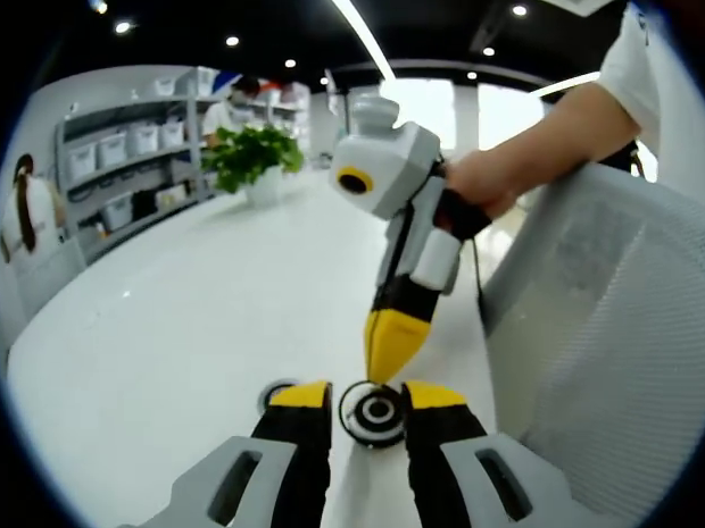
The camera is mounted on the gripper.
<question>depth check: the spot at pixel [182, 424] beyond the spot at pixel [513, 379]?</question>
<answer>no</answer>
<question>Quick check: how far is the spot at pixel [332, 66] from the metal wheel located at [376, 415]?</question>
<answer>Straight line: 209.0 inches.</answer>
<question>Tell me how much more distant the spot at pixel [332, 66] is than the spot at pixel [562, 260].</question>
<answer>134.9 inches more distance.</answer>
